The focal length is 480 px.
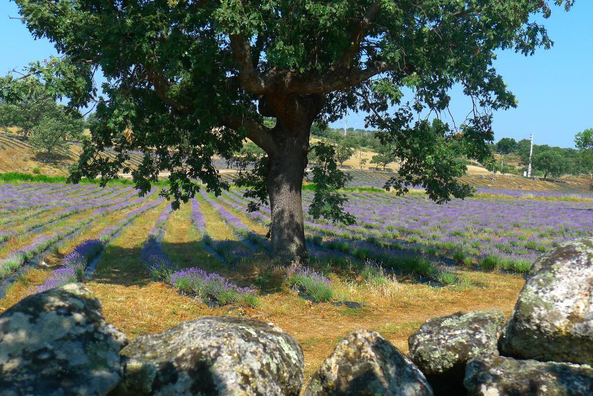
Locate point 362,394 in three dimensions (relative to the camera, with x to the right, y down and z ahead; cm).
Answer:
(60, 179, 436)

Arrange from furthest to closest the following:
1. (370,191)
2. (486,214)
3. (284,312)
(370,191) > (486,214) > (284,312)

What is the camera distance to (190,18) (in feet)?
37.1

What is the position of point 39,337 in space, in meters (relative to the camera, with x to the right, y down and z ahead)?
(-1.95, 1.06, 3.63)

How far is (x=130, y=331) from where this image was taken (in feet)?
29.0

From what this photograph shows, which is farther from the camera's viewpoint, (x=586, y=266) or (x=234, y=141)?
(x=234, y=141)

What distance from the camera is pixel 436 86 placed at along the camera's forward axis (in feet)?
47.2

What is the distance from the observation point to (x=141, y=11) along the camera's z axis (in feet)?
39.0

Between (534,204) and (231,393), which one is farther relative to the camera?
(534,204)

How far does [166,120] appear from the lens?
1388 centimetres

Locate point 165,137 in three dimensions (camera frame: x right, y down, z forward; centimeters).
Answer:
(-391, -179, 1426)

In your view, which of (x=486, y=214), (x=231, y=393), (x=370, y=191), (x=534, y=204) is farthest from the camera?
(x=370, y=191)

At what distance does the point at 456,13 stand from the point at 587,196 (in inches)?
2449

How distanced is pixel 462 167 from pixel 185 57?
791 centimetres

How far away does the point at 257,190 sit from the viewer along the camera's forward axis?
1692 centimetres

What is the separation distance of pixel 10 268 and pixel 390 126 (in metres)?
11.3

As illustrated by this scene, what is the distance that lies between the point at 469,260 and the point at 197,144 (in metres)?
11.0

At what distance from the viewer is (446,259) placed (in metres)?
19.0

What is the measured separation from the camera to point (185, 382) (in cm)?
409

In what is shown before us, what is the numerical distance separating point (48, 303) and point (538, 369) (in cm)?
423

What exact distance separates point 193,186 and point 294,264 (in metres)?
4.15

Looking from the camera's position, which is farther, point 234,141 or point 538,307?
point 234,141

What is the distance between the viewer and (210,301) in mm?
11039
